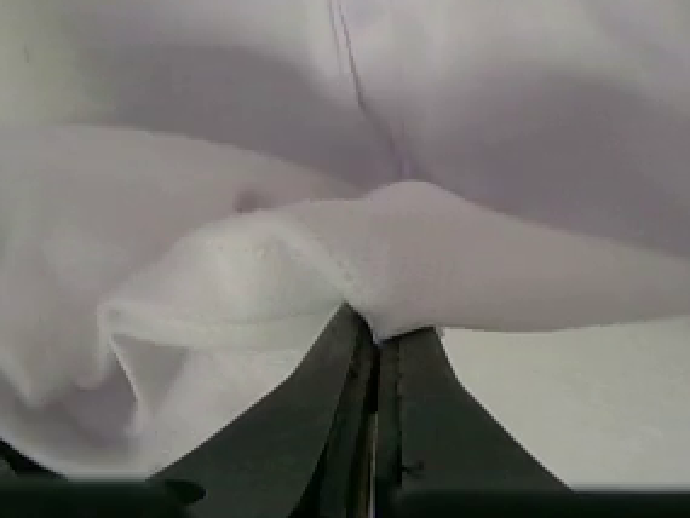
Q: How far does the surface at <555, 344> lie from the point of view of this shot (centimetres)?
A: 28.1 centimetres
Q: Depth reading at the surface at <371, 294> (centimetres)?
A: 13.2 centimetres
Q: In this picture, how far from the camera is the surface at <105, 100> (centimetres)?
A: 31.7 centimetres
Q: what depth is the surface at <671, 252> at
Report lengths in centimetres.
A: 23.5 centimetres
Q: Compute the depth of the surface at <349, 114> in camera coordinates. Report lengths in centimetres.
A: 26.7 centimetres
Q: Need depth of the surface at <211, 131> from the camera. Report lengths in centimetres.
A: 30.0 centimetres
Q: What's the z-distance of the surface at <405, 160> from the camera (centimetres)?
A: 26.6 centimetres
